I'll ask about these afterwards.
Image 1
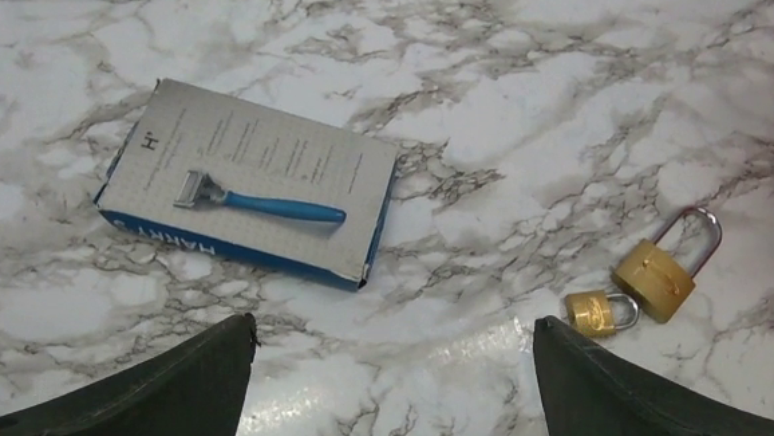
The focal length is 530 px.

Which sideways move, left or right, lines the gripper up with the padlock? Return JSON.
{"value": "right"}
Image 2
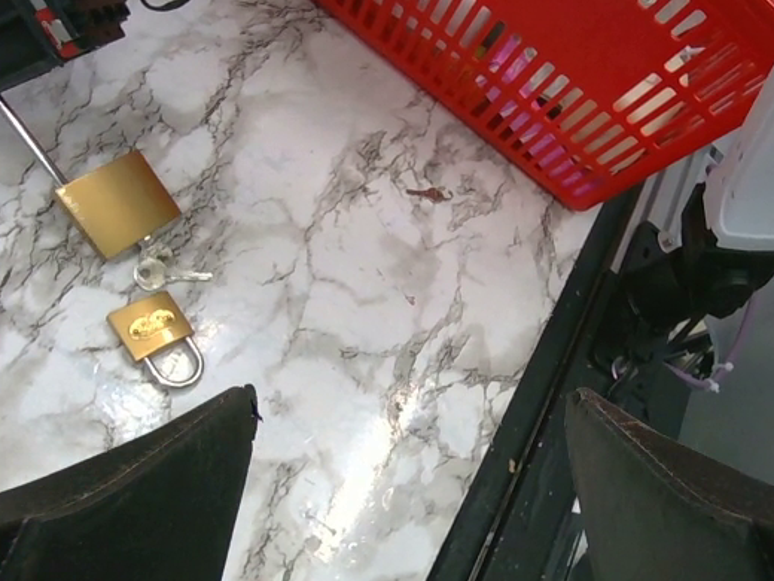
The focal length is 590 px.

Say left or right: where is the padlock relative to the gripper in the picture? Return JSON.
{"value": "left"}
